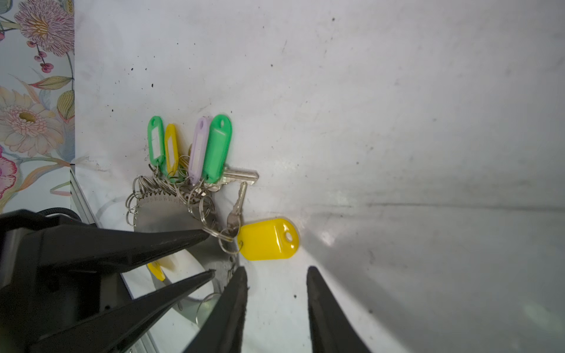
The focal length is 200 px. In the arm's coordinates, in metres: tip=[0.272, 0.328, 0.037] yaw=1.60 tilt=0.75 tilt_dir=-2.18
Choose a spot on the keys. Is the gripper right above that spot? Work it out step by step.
Keys: at (241, 176)
Where the gripper would land: (298, 258)
Offset right in the picture ≈ -0.042 m
Offset up in the picture ≈ 0.043 m
Picture right, in the arm's axes = (cos(yaw), sin(yaw)) = (cos(1.60), sin(1.60)) = (-0.029, 1.000)
Picture up, in the arm's axes = (-sin(yaw), cos(yaw)) = (-1.000, -0.029)
Move = offset right × picture right + offset up × picture up = -0.042 × (-0.029, 1.000) + 0.043 × (-1.000, -0.029) = (-0.042, -0.043) m
New position = tip + move = (0.272, 0.328) + (-0.042, -0.043) = (0.230, 0.285) m
Length of the move = √((-0.042)² + (-0.043)²) = 0.060 m
Lined up (within 0.02 m)? 0.060 ≥ 0.02, so no
